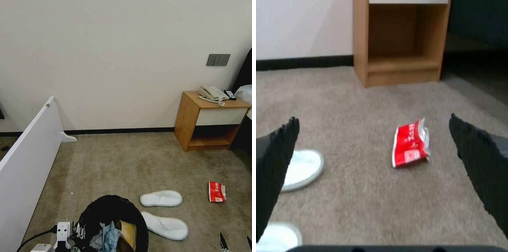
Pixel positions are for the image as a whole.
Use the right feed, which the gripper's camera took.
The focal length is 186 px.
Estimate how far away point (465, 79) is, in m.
0.95
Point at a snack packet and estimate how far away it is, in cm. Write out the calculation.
Pixel: (410, 143)
Opposite edges: (392, 146), (429, 138)
Size in the image = √((429 - 392)² + (146 - 138)²) = 38 px
Actual size ≈ 10.9 cm
Distance from the camera = focal length · actual size / size in the image = 186 · 10.9 / 38 = 53.4 cm
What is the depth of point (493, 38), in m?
0.65
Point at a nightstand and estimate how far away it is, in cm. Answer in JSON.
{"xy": [402, 38], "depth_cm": 112.8}
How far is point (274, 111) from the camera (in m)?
0.70
